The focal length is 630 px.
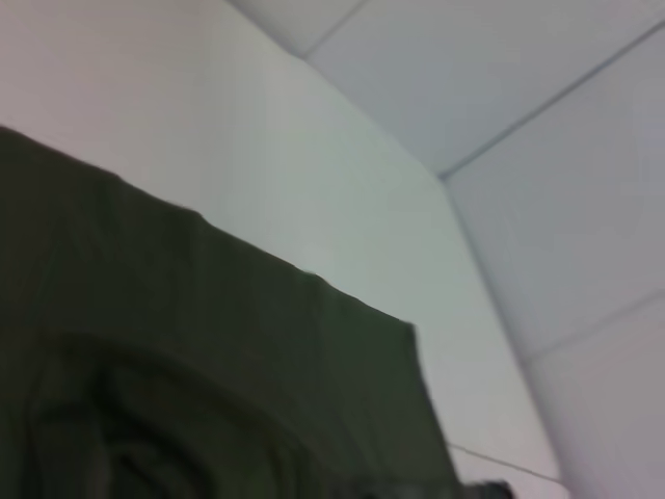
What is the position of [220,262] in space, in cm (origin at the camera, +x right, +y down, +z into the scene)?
(-8.2, 0.7, 49.5)

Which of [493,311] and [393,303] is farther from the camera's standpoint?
[493,311]

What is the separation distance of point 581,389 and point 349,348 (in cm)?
47.4

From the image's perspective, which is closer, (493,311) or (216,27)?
(216,27)

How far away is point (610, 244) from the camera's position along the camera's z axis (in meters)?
0.931

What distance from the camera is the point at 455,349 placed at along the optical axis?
78.3 centimetres

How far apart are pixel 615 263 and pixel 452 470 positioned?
472mm

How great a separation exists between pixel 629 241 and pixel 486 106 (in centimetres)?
31.4

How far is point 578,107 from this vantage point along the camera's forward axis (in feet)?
3.399

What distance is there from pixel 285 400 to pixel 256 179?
0.239m

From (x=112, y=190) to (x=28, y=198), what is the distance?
69 mm

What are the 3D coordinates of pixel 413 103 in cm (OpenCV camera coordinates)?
(14.0, -24.3, 102.6)

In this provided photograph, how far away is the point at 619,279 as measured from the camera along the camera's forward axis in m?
0.907

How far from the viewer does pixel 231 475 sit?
38.6 centimetres

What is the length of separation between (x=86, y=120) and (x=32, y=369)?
0.213 m

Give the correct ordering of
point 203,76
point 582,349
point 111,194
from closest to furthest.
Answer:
point 111,194 → point 203,76 → point 582,349

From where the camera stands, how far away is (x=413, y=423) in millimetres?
593

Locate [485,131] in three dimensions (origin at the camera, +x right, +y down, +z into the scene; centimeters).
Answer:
(27.6, -21.1, 109.8)

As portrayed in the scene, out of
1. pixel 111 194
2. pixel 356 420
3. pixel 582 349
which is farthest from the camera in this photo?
pixel 582 349

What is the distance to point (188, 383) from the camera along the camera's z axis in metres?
0.398

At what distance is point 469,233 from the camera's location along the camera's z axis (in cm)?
109.8

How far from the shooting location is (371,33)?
917 millimetres

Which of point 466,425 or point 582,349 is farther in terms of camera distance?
point 582,349
